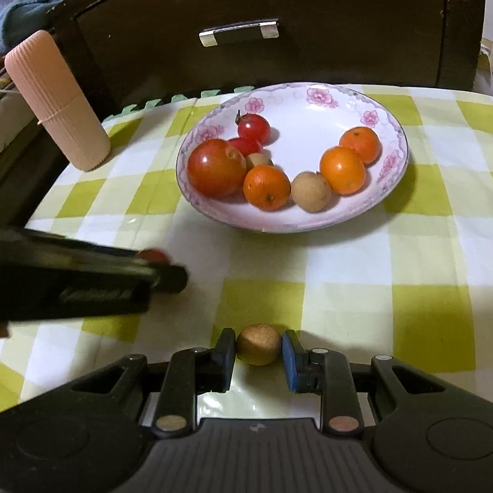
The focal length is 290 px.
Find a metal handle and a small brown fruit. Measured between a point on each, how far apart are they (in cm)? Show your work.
Metal handle: at (238, 32), depth ~ 24.3 cm
Small brown fruit: at (258, 343), depth ~ 13.7 cm
Gap in the image plane ~ 29.3 cm
Depth gap = 24.3 - 13.7 = 10.6 cm
Straight-line distance = sqrt(gap in the image plane**2 + depth gap**2) = sqrt(29.3**2 + 10.6**2) = 31.2 cm
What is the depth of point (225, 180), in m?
0.19
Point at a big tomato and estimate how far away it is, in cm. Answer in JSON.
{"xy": [215, 167], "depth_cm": 18.7}
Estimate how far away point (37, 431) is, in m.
0.04
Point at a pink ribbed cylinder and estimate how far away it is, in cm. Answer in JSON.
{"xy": [57, 101], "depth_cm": 21.3}
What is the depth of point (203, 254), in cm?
21.3
